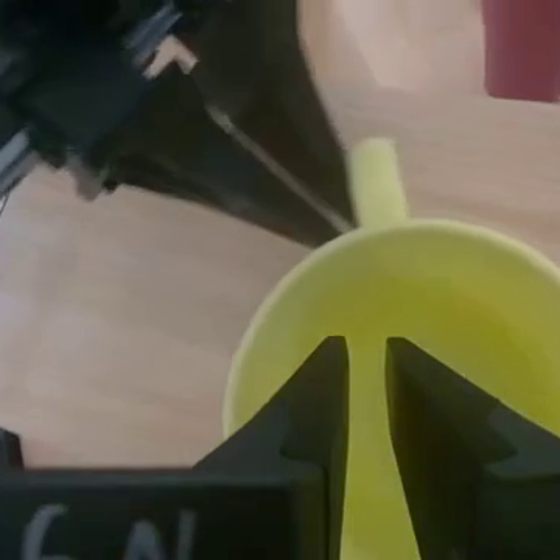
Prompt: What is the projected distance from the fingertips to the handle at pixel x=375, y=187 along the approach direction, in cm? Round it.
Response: Around 4 cm

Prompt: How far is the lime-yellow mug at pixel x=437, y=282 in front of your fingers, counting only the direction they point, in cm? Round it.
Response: Around 2 cm

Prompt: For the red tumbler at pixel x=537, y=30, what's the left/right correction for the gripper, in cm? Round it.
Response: Right: 11 cm

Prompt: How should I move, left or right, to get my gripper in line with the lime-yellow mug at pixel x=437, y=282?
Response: Right

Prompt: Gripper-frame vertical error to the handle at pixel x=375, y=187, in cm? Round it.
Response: Up: 3 cm

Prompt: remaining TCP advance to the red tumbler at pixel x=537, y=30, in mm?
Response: Around 227 mm

